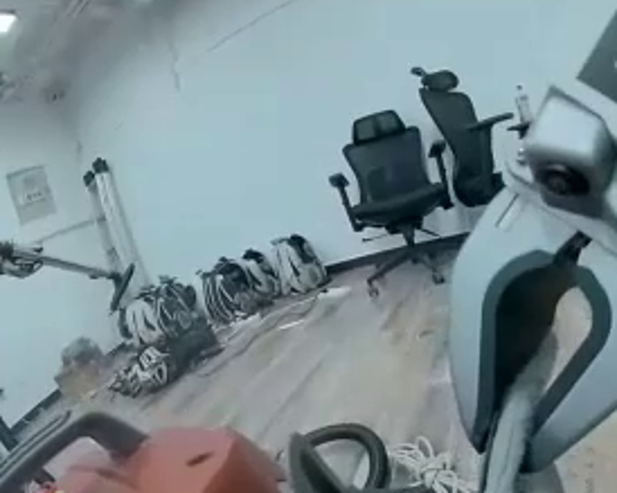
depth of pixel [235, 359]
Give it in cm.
Maybe 176.3 centimetres.

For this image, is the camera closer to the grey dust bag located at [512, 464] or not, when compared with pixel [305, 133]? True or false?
True.

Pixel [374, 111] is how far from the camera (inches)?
About 95.9 inches from the camera.

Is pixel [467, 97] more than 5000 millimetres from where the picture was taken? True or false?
False.

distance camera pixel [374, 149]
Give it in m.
Pixel [374, 149] sits about 2.324 metres away.

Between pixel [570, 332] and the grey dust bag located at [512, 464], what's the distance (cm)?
Estimated: 92.2 centimetres.

